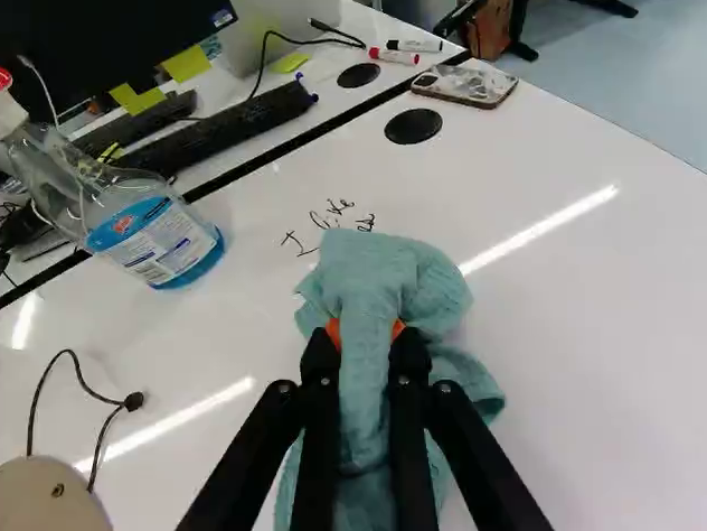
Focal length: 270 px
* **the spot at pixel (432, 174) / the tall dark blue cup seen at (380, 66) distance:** not in this picture
* **the green towel distance from viewpoint:** 14.8 cm
* **which nearer the phone or the spot at pixel (592, 235):** the spot at pixel (592, 235)
